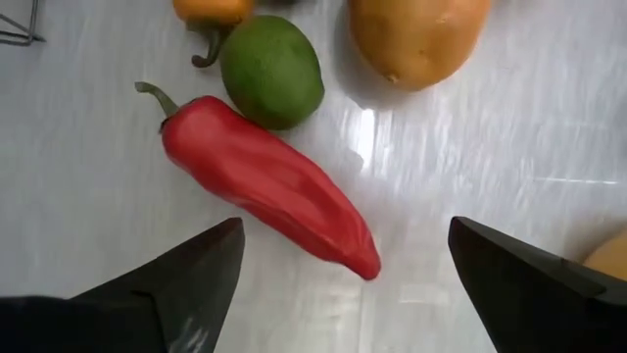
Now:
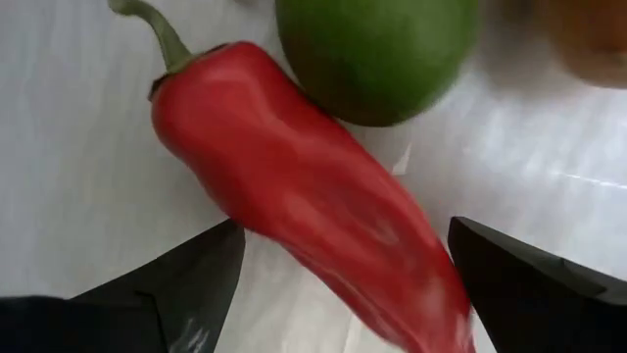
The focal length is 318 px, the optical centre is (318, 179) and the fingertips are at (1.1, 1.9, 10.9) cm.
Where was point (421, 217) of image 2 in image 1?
[323, 174]
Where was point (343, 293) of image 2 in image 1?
[291, 233]
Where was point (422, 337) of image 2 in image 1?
[341, 244]
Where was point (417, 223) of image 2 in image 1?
[321, 178]
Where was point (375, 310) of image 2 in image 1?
[311, 237]
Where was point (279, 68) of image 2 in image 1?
[228, 106]
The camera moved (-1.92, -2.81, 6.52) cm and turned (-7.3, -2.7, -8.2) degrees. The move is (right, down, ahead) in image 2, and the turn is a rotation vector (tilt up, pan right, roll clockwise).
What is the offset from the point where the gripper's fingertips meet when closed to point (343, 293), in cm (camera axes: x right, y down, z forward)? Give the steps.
Match in image 1: (291, 233)
Lens distortion: small
With the camera's turn undone = (291, 233) rotated by (7.3, 2.7, 8.2) degrees = (302, 189)
Parallax in y = 189 − 293 = -104 px
Pixels from centre = 189 − 179 = 10 px
Depth = (focal length × move down − pixels from centre × move ahead) ÷ parallax = (318 × (-2.81) − 10 × 6.52) ÷ (-104) = (-893.58 − 65.2) ÷ (-104) = -958.78 ÷ (-104) = 9.2 cm
Right of the camera = (x − centre x) × depth ÷ focal length = (343 − 318) × 9.2 ÷ 318 = 0.7 cm
Down from the camera = (y − centre y) × depth ÷ focal length = (293 − 179) × 9.2 ÷ 318 = 3.3 cm
From the fingertips = (right, down, depth) − fingertips = (0.7, 3.3, 9.2) − (1.1, 1.9, 10.9) = (-0.4, 1.4, -1.7) cm
Between the fingers? yes
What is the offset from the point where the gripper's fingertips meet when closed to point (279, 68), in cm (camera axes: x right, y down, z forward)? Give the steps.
Match in image 1: (228, 106)
Lens distortion: small
With the camera's turn undone = (228, 106) rotated by (7.3, 2.7, 8.2) degrees = (255, 51)
Parallax in x = 255 − 279 = -24 px
Pixels from centre = 255 − 318 = -63 px
Depth = (focal length × move right − pixels from centre × move ahead) ÷ parallax = (318 × (-1.92) − (-63) × 6.52) ÷ (-24) = (-610.56 − (-410.76)) ÷ (-24) = -199.8 ÷ (-24) = 8.3 cm
Right of the camera = (x − centre x) × depth ÷ focal length = (279 − 318) × 8.3 ÷ 318 = -1.0 cm
Down from the camera = (y − centre y) × depth ÷ focal length = (68 − 179) × 8.3 ÷ 318 = -2.9 cm
From the fingertips = (right, down, depth) − fingertips = (-1.0, -2.9, 8.3) − (1.1, 1.9, 10.9) = (-2.1, -4.8, -2.6) cm
Between the fingers? no
